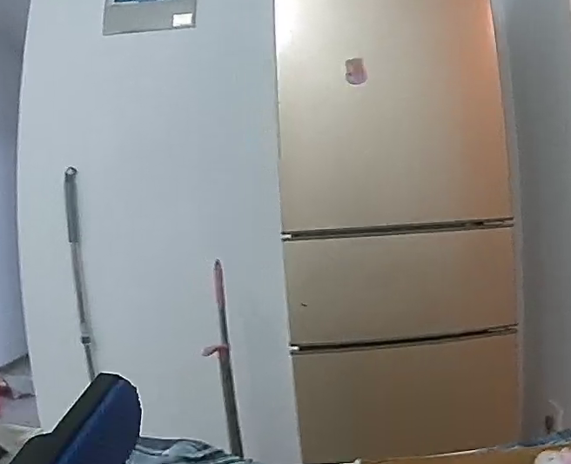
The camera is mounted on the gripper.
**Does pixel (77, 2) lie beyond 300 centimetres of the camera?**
No

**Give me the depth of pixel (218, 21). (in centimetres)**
165.3

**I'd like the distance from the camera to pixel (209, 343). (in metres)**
1.660

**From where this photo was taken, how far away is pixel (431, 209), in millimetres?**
1133

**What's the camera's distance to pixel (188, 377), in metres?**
1.662

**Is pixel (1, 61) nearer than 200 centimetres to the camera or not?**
No

